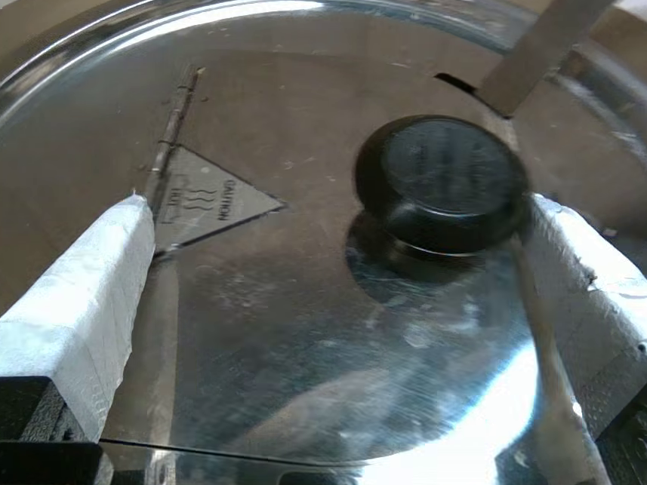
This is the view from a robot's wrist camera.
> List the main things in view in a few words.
Metal lid, black knob, caution label, white-wrapped gripper fingers
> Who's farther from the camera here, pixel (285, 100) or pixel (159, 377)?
pixel (285, 100)
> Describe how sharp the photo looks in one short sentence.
The photo is somewhat soft and blurry.
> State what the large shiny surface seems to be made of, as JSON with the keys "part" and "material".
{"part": "large shiny surface", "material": "metal"}
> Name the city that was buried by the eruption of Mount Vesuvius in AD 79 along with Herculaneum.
Pompeii
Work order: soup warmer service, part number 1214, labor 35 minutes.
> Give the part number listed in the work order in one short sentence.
The part number is 1214.
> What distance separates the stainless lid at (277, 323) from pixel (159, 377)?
~3.0cm
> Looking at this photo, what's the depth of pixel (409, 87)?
~16.9cm
